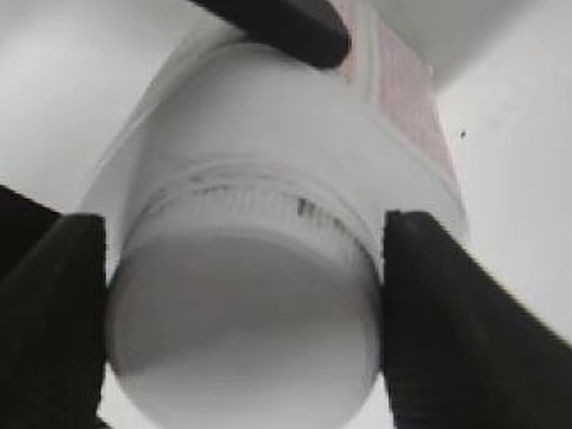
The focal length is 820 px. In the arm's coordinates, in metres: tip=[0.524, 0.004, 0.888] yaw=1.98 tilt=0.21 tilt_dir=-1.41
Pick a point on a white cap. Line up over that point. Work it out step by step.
White cap: pixel (244, 333)
Spot straight below the gripper: (248, 275)
Error right in the image ~ 0.002 m
Error up in the image ~ 0.000 m
Image right, in the arm's axes = (cos(yaw), sin(yaw)) = (cos(1.98), sin(1.98)) = (-0.398, 0.917)
Image up, in the arm's axes = (-sin(yaw), cos(yaw)) = (-0.917, -0.398)
Move = error right * image right + error up * image up = 0.002 * (-0.398, 0.917) + 0.000 * (-0.917, -0.398) = (-0.001, 0.002) m
Target = tip + move = (0.524, 0.004) + (-0.001, 0.002) = (0.523, 0.006) m
Length of the move = sqrt((-0.001)**2 + 0.002**2) = 0.002 m
Lined up already (within 0.02 m)? 0.002 < 0.02, so yes
